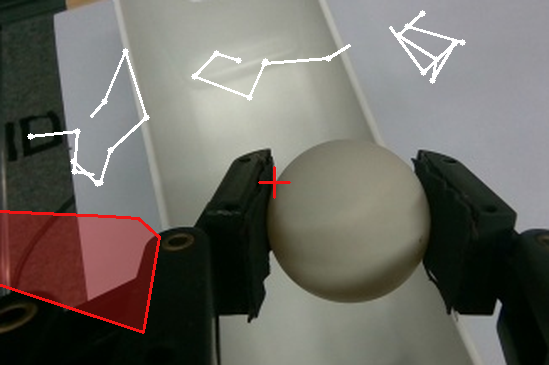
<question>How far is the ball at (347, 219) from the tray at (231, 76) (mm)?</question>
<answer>Roughly 205mm</answer>
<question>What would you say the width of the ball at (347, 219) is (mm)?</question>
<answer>Roughly 41mm</answer>
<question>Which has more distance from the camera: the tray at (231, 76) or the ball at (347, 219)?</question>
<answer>The tray</answer>
